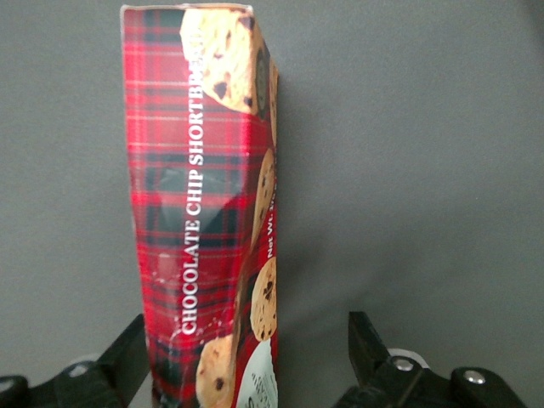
Prompt: Homework: in the wrist camera image, how far above or below the gripper axis is the cookie box at pixel [200, 230]?
Response: Up 0.056 m.

Prompt: How far laterally do the gripper fingers have to travel to be aligned with the cookie box at pixel [200, 230]?
Response: Left 0.010 m.

Prompt: If I'm looking through this camera, how far away is the cookie box at pixel [200, 230]?
Response: 0.097 m.

